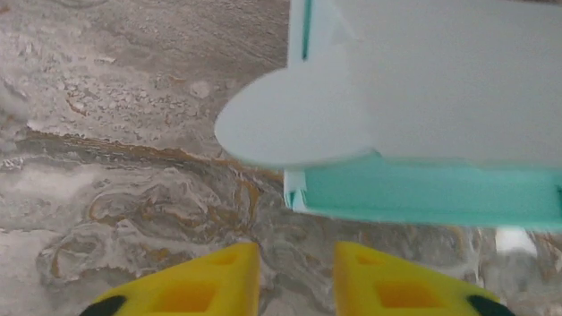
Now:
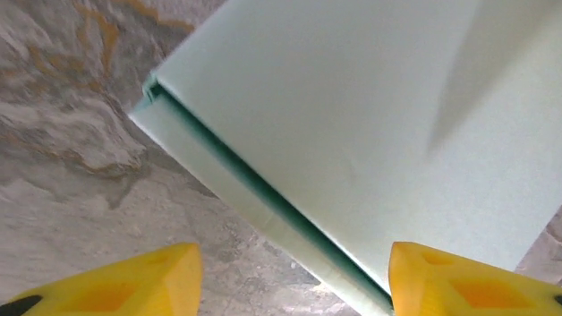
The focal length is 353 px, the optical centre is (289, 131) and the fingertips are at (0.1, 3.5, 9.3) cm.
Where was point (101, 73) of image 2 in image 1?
[248, 220]
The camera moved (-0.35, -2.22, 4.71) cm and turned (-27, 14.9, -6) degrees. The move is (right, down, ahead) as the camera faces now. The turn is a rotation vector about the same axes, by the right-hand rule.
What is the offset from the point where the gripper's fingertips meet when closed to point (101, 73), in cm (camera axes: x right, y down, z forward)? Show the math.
In image 1: (248, 220)
Lens distortion: small
With the camera's turn undone = (248, 220) rotated by (27, -14.9, 6) degrees = (148, 40)
Shift in x = 148 − 101 = 47 px
Pixels from centre = 148 − 289 = -141 px
Depth = (focal length × move right − pixels from centre × move ahead) / shift = (353 × (-0.35) − (-141) × 4.71) / 47 = (-123.55 − (-664.11)) / 47 = 540.56 / 47 = 11.5 cm
Right of the camera = (x − centre x) × depth / focal length = (101 − 289) × 11.5 / 353 = -6.1 cm
Down from the camera = (y − centre y) × depth / focal length = (73 − 131) × 11.5 / 353 = -1.9 cm
Offset = (right, down, depth) − fingertips = (-6.1, -1.9, 11.5) − (0.1, 3.5, 9.3) = (-6.2, -5.4, 2.2) cm
If I closed now, would that point be between the fingertips? no
